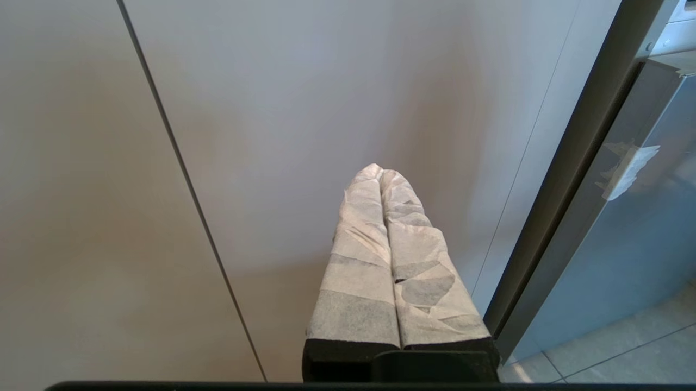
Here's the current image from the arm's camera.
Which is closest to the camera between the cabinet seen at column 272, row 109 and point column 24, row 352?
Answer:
The cabinet seen at column 272, row 109.
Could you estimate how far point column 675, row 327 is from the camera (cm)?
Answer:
97 cm.
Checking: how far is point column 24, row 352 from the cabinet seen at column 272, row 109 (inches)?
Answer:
16 in.
